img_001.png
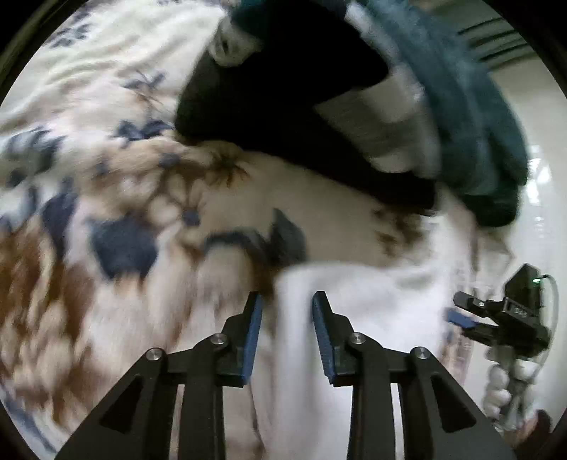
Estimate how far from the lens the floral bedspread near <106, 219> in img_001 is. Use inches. 3.5
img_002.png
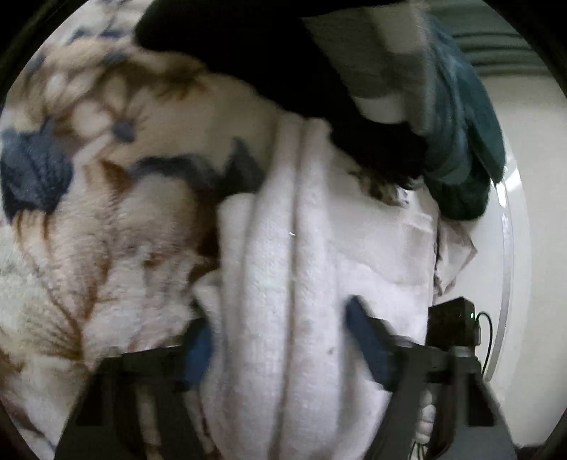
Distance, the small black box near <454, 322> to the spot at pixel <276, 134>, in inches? 11.9
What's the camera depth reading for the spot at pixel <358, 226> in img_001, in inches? 7.5
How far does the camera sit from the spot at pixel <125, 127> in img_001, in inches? 3.8
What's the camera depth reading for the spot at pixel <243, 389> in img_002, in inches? 2.9
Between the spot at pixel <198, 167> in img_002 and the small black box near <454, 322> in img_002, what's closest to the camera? spot at pixel <198, 167> in img_002
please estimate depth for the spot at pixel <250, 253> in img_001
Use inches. 5.3
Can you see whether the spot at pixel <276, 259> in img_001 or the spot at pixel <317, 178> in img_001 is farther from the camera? spot at pixel <317, 178> in img_001
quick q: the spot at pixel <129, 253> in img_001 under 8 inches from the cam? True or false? True.
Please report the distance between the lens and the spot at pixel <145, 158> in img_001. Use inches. 4.1
